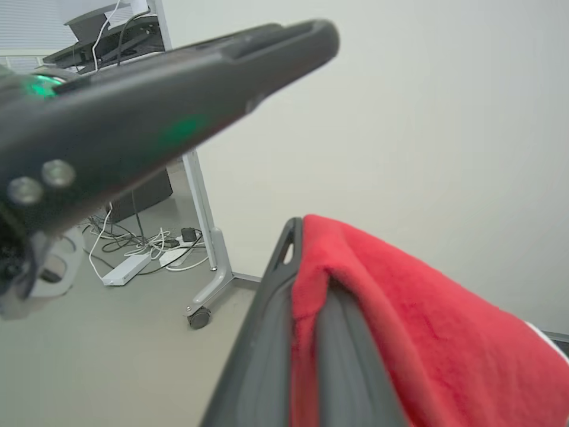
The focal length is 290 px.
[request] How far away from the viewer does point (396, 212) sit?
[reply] Point (396, 212) sits about 24.8 in away.
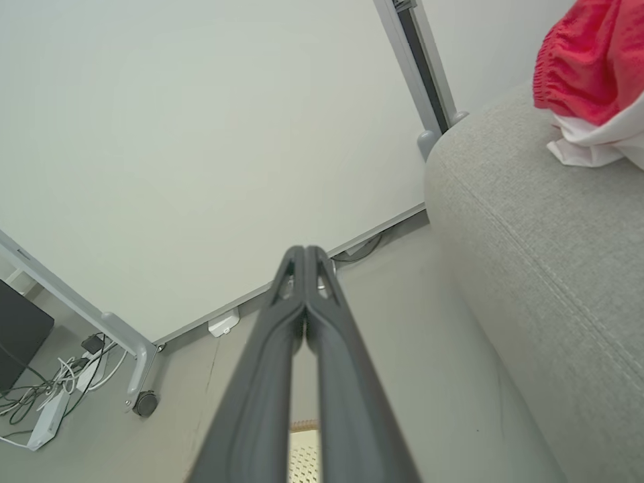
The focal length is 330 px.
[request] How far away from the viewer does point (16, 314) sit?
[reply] Point (16, 314) sits about 68.7 in away.
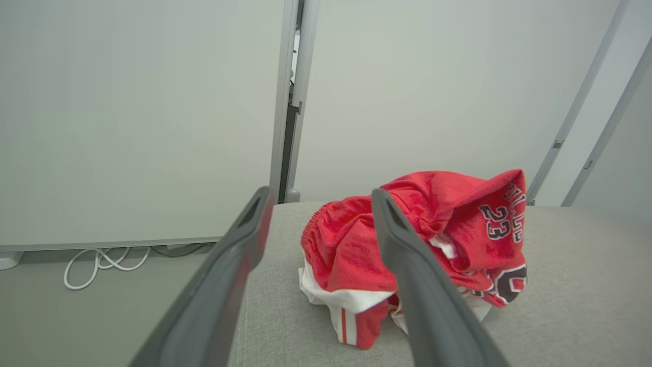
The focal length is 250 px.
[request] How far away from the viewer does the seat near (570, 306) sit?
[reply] The seat near (570, 306) sits about 11.9 in away.
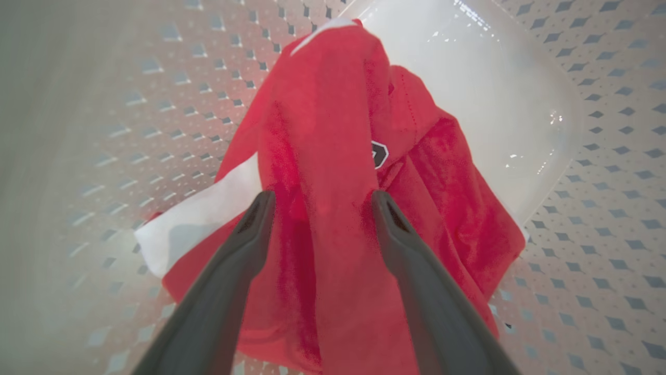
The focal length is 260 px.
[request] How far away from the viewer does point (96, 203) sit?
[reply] Point (96, 203) sits about 4.0 in away.
